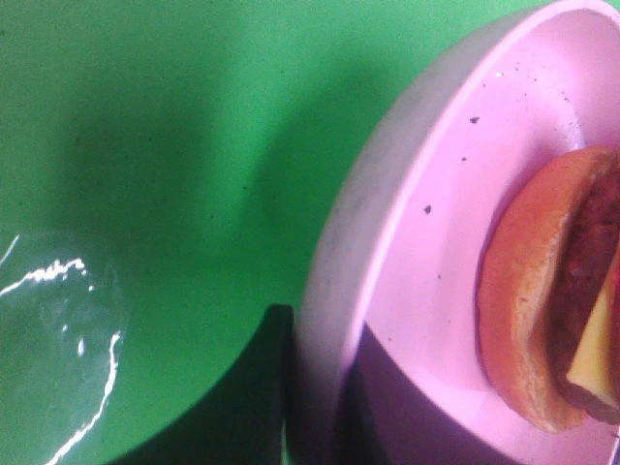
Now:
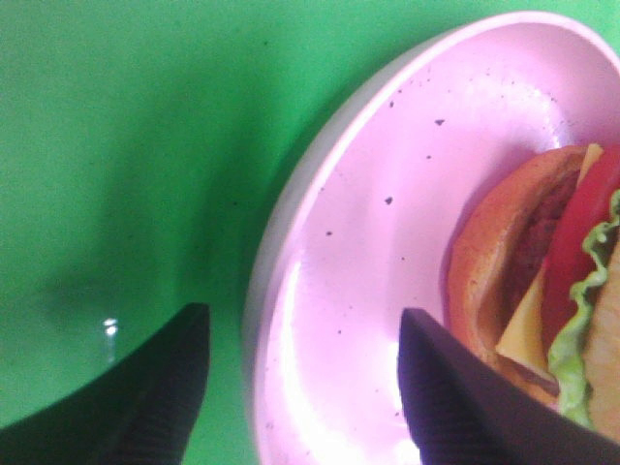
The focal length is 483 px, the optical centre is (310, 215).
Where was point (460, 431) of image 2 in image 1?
on the gripper
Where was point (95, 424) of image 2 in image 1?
on the gripper
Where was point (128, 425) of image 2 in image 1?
on the gripper
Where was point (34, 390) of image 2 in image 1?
[74, 303]
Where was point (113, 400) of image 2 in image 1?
on the gripper
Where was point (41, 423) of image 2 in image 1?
on the gripper
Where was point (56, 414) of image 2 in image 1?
on the gripper
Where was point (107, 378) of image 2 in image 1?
on the gripper
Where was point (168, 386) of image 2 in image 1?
on the gripper
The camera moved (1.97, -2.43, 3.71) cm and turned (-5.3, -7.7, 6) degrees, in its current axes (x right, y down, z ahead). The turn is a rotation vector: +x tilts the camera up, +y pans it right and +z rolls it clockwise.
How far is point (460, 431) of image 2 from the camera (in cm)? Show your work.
Same point in image 1: it moves with the camera, so can't triangulate
Depth ≈ 8.3 cm
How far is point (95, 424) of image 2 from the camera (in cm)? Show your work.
Same point in image 1: it moves with the camera, so can't triangulate
Depth ≈ 6.6 cm
